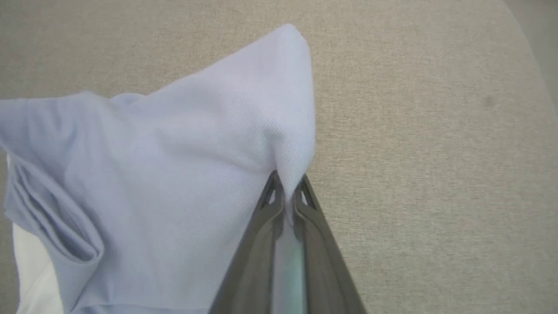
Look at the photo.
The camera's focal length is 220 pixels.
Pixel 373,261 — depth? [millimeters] roughly 161 mm
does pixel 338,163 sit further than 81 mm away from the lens yep
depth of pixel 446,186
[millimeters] roughly 178 mm
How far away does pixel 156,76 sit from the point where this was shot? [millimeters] roughly 204 mm
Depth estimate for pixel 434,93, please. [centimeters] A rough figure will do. roughly 20 cm
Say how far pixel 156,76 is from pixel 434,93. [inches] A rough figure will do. roughly 10 in
